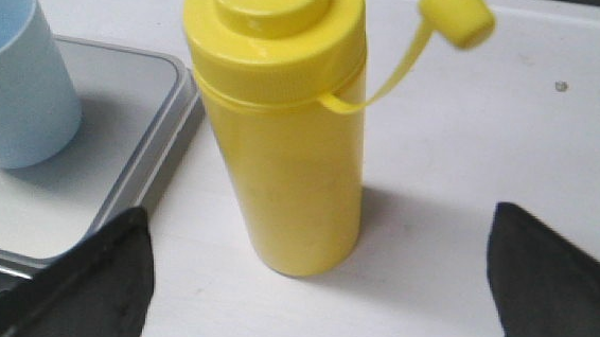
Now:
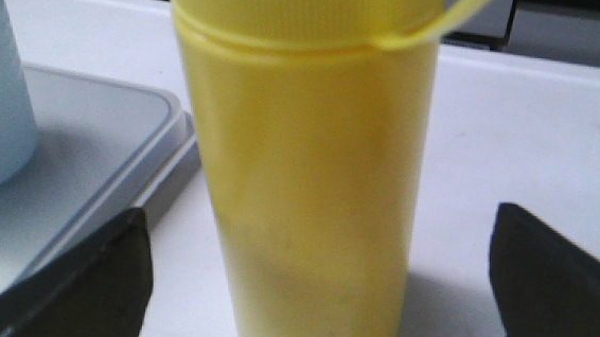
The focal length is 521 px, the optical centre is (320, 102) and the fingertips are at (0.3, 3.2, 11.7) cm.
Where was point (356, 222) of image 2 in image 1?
[320, 184]
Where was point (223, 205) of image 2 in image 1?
[234, 173]
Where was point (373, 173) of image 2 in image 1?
[328, 158]
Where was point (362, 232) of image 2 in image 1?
[324, 189]
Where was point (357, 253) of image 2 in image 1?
[322, 200]
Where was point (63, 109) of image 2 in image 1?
[94, 76]
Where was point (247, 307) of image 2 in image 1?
[254, 228]
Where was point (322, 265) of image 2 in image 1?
[301, 208]
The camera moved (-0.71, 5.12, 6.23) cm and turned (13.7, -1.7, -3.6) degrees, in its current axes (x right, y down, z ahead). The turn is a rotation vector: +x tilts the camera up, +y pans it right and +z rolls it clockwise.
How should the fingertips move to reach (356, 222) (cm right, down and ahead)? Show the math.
Match in image 1: (320, 184)
Lens distortion: small
Corrected for the turn = (320, 184) rotated by (-13.7, 1.7, 3.6) degrees = (326, 320)
Parallax in y = 320 - 222 = 98 px
Pixels from centre = 320 - 102 = 218 px
Depth = (focal length × move down - pixels from centre × move ahead) / parallax = (521 × 5.12 - 218 × 6.23) / 98 = (2667.52 - 1358.14) / 98 = 1309.38 / 98 = 13.4 cm
Right of the camera = (x - centre x) × depth / focal length = (356 - 320) × 13.4 / 521 = 0.9 cm
Down from the camera = (y - centre y) × depth / focal length = (222 - 102) × 13.4 / 521 = 3.1 cm
From the fingertips = (right, down, depth) - fingertips = (0.9, 3.1, 13.4) - (0.3, 3.2, 11.7) = (0.6, -0.1, 1.7) cm
If I closed now, would that point be between the fingertips? no
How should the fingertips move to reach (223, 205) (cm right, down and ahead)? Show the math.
Match in image 1: (234, 173)
Lens distortion: small
Corrected for the turn = (234, 173) rotated by (-13.7, 1.7, 3.6) degrees = (236, 300)
Parallax in y = 300 - 205 = 95 px
Pixels from centre = 300 - 102 = 198 px
Depth = (focal length × move down - pixels from centre × move ahead) / parallax = (521 × 5.12 - 198 × 6.23) / 95 = (2667.52 - 1233.54) / 95 = 1433.98 / 95 = 15.1 cm
Right of the camera = (x - centre x) × depth / focal length = (223 - 320) × 15.1 / 521 = -2.8 cm
Down from the camera = (y - centre y) × depth / focal length = (205 - 102) × 15.1 / 521 = 3.0 cm
From the fingertips = (right, down, depth) - fingertips = (-2.8, 3.0, 15.1) - (0.3, 3.2, 11.7) = (-3.1, -0.2, 3.4) cm
If I closed now, would that point be between the fingertips? no
